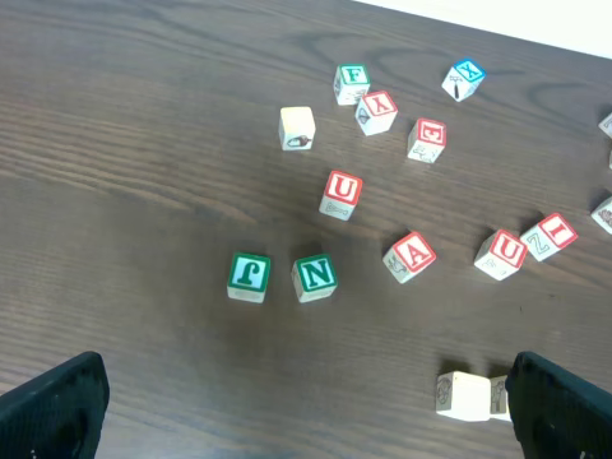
Which sits further from the lens, pixel (274, 390) or pixel (147, 213)? Answer in a sentence.

Between pixel (274, 390) and pixel (147, 213), the one that lies farther from the camera is pixel (147, 213).

What's the camera's distance to pixel (82, 198) in millimeters? Tell me briefly.

Pixel (82, 198) sits 370 millimetres from the camera.

I need to know if pixel (390, 328) is closer than 200 millimetres to the camera.

No

At what distance from the camera does pixel (205, 258) appear in millimeters? Answer in a sentence.

The estimated depth of pixel (205, 258) from the camera is 362 millimetres.

How much distance separates the camera from pixel (488, 311) in millimeters? Tell me briefly.

From the lens, pixel (488, 311) is about 376 millimetres away.

I'm wondering how far pixel (147, 213) is from pixel (205, 258). Measure in millimeters. Answer in a sentence.

The actual distance between pixel (205, 258) and pixel (147, 213) is close to 69 millimetres.

Work out how far pixel (9, 253) is from the camera's viewpoint. Measure in millimeters. Answer in a sentence.

As far as I can tell, pixel (9, 253) is 340 millimetres from the camera.

Distance between pixel (82, 198) and pixel (488, 311) please
Measure in millimeters. Tell me briefly.

distance from pixel (82, 198) to pixel (488, 311) is roughly 382 millimetres

